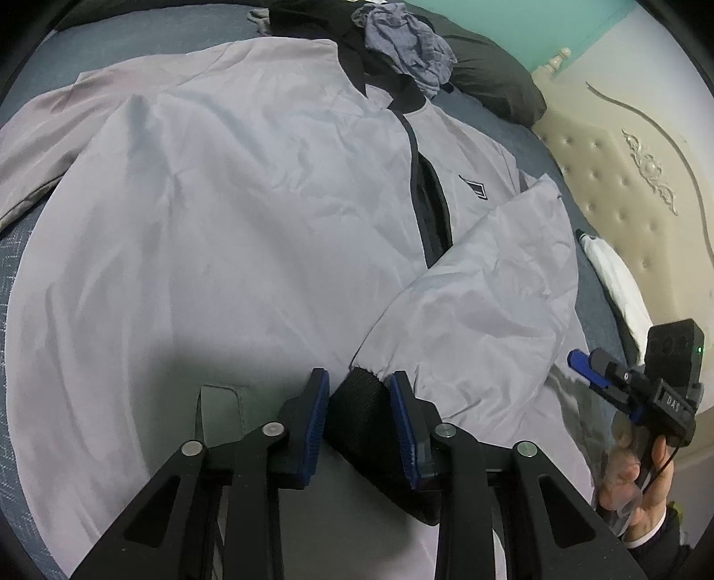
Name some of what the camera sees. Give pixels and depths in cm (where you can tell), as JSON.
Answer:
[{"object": "light grey jacket", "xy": [232, 249], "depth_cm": 12.0}, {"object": "blue bed", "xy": [16, 249]}]

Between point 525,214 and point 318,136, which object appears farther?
point 525,214

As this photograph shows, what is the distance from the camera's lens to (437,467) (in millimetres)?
69

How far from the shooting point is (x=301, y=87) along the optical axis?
206 millimetres

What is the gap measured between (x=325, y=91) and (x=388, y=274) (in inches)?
8.58

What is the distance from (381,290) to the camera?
6.17 inches

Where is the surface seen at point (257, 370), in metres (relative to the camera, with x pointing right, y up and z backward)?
(-0.043, -0.030, -0.107)

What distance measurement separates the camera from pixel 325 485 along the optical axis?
101mm

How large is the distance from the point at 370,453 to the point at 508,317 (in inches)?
5.04

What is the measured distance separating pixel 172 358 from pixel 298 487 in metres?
0.069

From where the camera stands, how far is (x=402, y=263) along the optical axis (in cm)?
17.2

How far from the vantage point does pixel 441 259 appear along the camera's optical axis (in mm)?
181

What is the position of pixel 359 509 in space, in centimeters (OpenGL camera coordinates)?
(0.0, -9.8, -10.1)

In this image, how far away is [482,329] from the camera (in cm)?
16.3

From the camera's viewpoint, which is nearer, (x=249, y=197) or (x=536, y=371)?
(x=249, y=197)

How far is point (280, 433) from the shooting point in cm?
7.7

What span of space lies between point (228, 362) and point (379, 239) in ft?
0.380

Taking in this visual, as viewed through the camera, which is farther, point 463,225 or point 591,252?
point 591,252
